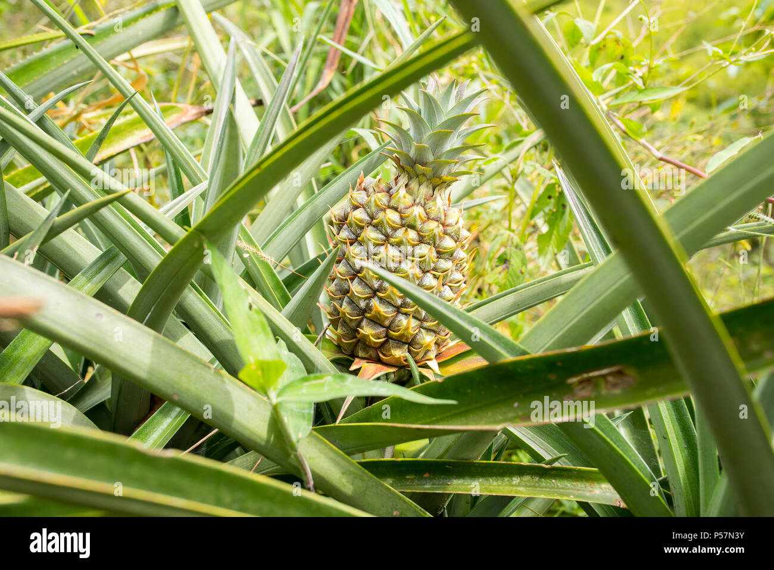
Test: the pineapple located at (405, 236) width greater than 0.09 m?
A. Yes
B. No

A

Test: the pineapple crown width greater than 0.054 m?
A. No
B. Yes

B

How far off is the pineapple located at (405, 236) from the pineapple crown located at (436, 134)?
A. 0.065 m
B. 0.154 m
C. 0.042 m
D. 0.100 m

D

